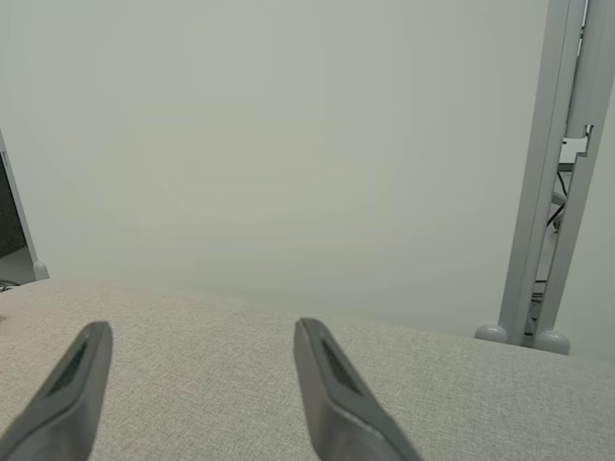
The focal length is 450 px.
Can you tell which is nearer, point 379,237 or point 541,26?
point 541,26

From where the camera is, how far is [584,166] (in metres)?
0.606

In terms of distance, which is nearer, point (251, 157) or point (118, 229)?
point (251, 157)

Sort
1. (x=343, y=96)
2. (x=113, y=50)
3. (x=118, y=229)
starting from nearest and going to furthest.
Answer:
(x=343, y=96), (x=113, y=50), (x=118, y=229)

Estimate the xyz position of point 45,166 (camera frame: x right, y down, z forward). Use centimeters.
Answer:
(-55.1, -14.5, 88.7)

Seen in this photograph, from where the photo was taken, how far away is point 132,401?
29.4cm

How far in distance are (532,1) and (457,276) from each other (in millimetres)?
324

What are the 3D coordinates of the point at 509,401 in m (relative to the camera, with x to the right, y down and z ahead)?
(0.129, 0.113, 0.318)

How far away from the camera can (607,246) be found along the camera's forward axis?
0.620 m

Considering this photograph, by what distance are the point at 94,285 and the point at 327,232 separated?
14.01 inches

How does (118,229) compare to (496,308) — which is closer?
(496,308)

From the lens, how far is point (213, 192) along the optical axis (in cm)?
77.0

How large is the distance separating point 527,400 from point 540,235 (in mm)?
361

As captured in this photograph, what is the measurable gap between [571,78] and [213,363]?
50.0 centimetres

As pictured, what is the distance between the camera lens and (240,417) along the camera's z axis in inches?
11.18

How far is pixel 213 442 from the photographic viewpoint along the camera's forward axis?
261 millimetres

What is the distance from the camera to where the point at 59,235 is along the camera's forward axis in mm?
938

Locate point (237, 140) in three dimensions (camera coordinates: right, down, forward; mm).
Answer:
(-112, -141, 728)

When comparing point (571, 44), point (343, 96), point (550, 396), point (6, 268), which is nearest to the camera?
point (550, 396)

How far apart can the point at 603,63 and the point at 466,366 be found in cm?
38.9

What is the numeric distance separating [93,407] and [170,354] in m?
0.304

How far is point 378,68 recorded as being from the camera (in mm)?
636

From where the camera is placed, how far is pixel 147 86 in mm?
750
